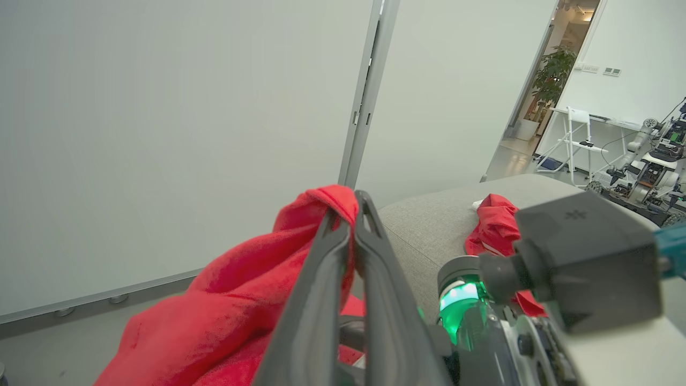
(1) Distance of the seat at (429, 220) relative to the point at (437, 170) (cm)?
Solution: 63.4 centimetres
(2) Distance from camera to the seat at (429, 220): does it exceed 36 centimetres? True or false?
Solution: True
(3) In terms of depth, which comes first from the camera: the point at (547, 159) or the point at (437, 170)?
Solution: The point at (437, 170)
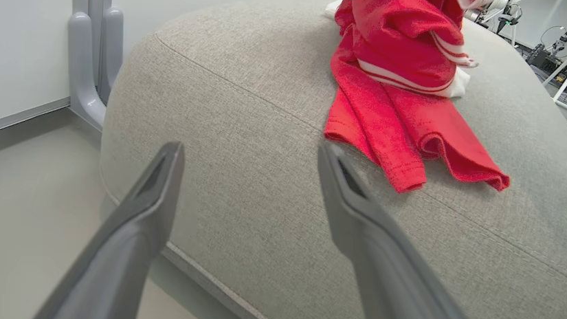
(4) Distance of the grey seat at (241, 105) relative to the point at (499, 226) (cm)?
Solution: 21.8 centimetres
(5) Distance from camera to the point at (111, 14): does it exceed 20 centimetres? True or false?
Solution: True
(6) In terms of depth, which comes first from the camera: the grey metal post at (92, 36) or the grey seat at (241, 105)?
Solution: The grey seat
